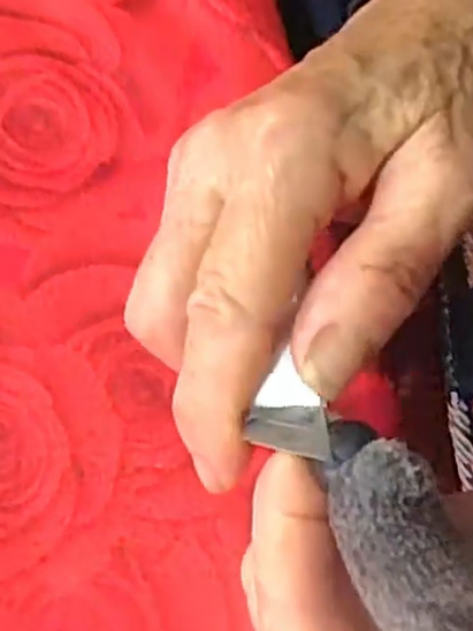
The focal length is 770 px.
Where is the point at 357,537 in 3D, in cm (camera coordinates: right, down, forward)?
(2.3, 4.3, 15.6)

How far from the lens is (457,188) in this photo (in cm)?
17.2

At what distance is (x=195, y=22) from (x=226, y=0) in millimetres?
14

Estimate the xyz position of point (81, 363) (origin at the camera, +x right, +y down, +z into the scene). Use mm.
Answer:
(-51, 15, 253)

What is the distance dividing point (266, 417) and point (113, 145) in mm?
132

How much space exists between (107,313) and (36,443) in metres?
0.048

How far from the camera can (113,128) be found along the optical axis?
0.867 ft

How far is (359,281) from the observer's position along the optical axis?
169 millimetres

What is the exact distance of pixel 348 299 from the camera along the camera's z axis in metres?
0.169

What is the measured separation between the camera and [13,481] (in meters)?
0.247

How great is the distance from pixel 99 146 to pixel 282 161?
4.58 inches

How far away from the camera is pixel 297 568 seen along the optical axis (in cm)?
16.2

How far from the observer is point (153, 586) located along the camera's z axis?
24.3cm

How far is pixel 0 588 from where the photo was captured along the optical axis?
241 mm

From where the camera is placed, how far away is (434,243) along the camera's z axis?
0.170 metres

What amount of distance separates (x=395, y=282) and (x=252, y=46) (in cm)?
14.1

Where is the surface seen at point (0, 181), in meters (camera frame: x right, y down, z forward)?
(-0.081, -0.046, 0.258)

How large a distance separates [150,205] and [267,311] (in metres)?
0.113
